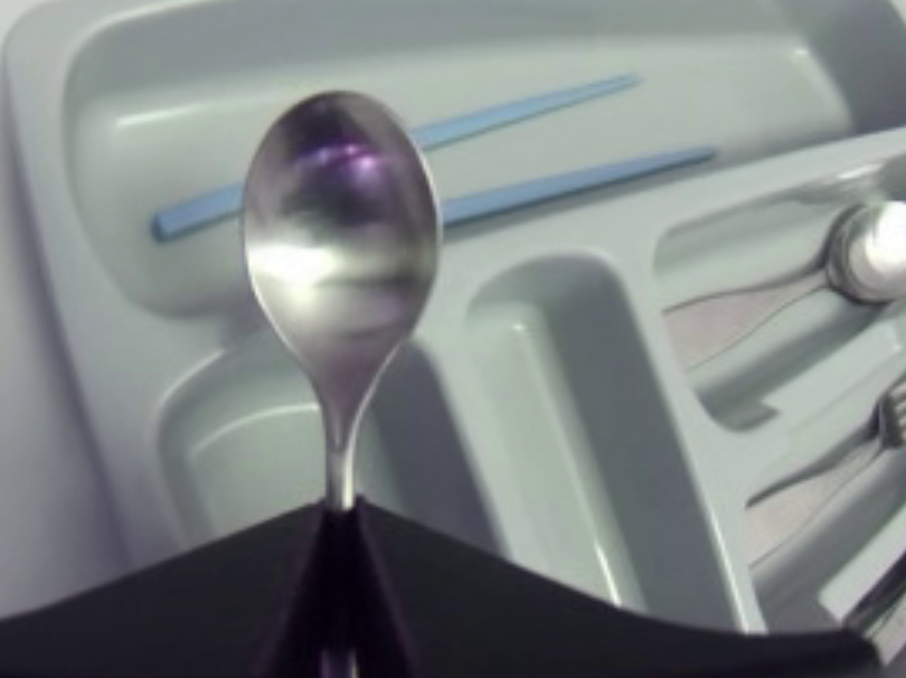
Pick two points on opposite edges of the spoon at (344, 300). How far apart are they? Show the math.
True span ≈ 2.4 cm
Endpoints: (260, 300), (427, 300)
Apparent span = 427 - 260 = 167 px
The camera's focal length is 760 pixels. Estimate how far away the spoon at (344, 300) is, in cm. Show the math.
Depth = focal length * true span / apparent span = 760 * 2.4 / 167 = 10.9 cm
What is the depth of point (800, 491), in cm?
22.2
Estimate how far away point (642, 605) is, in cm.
17.8
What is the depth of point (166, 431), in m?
0.141
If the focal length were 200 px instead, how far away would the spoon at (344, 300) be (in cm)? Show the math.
Depth = focal length * true span / apparent span = 200 * 2.4 / 167 = 2.9 cm
